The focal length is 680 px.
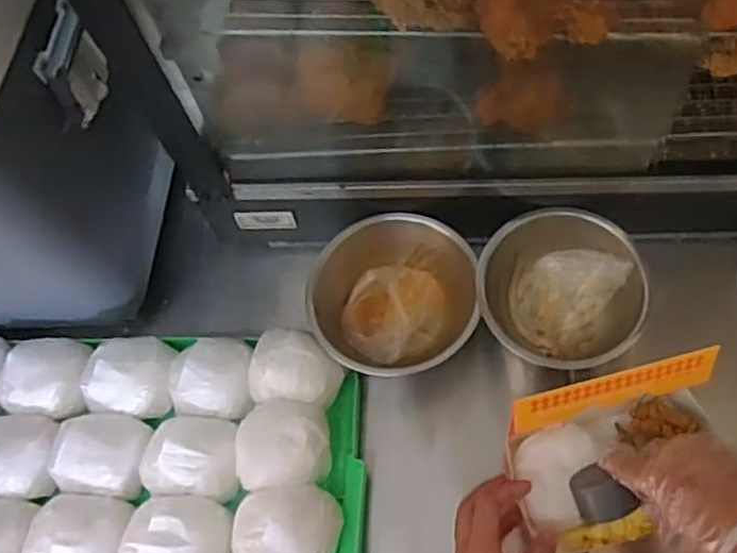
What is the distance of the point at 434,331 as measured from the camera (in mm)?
737

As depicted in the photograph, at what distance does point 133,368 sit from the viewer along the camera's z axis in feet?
2.376

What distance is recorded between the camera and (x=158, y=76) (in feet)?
1.970

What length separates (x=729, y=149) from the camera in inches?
25.88

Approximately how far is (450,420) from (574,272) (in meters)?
0.226

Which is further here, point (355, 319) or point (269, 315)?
point (269, 315)

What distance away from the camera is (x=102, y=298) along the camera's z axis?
31.46 inches

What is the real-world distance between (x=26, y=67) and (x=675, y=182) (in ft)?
2.005

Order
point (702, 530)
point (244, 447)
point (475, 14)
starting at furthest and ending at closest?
1. point (244, 447)
2. point (475, 14)
3. point (702, 530)

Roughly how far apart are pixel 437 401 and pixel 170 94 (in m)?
0.422

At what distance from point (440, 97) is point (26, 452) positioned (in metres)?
0.546

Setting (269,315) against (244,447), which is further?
(269,315)

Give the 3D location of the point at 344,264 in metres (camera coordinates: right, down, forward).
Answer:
(-0.022, -0.014, 0.734)

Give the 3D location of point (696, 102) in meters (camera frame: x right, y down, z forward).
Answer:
(0.362, -0.191, 0.699)

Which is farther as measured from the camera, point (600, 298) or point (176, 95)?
point (600, 298)

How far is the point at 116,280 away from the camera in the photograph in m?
0.792

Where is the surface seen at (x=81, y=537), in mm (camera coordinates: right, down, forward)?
(-239, 221, 646)

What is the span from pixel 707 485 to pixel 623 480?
0.236ft

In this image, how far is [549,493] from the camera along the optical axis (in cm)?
62.9

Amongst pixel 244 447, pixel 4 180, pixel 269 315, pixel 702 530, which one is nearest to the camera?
pixel 702 530

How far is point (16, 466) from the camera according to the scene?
2.326 ft

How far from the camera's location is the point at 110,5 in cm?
52.3

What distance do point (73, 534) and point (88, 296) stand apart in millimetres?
246
